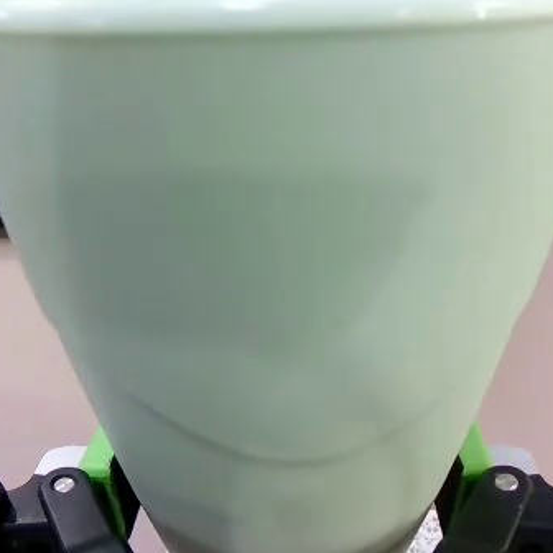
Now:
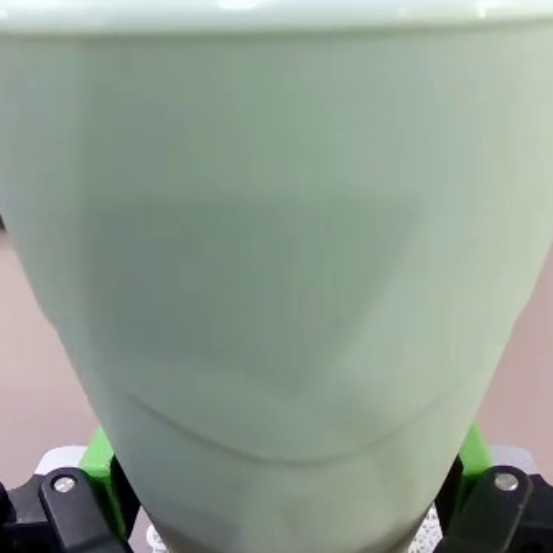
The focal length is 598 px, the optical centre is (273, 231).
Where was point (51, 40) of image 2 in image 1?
on the gripper
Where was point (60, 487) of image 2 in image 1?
on the gripper
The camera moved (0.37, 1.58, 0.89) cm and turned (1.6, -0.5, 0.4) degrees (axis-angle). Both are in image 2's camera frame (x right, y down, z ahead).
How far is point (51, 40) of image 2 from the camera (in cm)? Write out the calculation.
Same point in image 1: it moves with the camera, so can't triangulate
Depth ≈ 5.1 cm
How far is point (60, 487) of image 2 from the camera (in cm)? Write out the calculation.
Same point in image 1: it moves with the camera, so can't triangulate
Depth ≈ 9.8 cm
